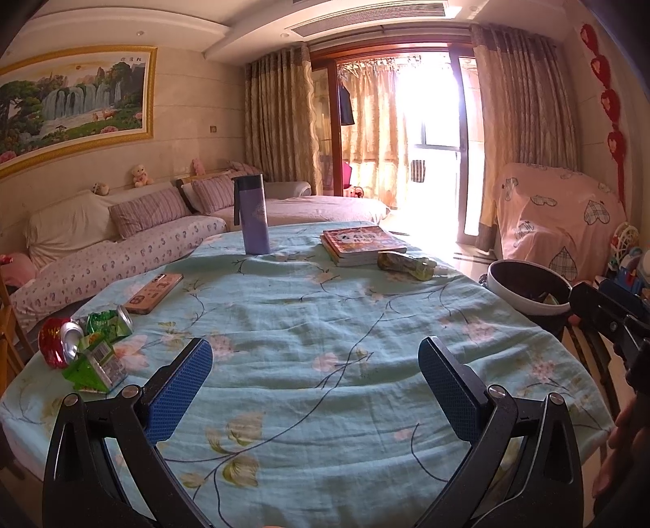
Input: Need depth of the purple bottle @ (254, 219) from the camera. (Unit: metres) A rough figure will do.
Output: Around 0.54 m.
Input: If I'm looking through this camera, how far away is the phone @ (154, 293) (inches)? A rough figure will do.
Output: The phone @ (154, 293) sits about 17 in away.
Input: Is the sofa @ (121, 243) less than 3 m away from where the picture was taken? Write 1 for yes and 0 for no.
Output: 1
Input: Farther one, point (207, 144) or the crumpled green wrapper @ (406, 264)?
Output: I'd go with point (207, 144).
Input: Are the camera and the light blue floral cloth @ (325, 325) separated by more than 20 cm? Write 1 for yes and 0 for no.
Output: 1
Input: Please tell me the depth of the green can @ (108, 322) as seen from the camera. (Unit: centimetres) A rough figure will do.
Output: That's 29 cm.
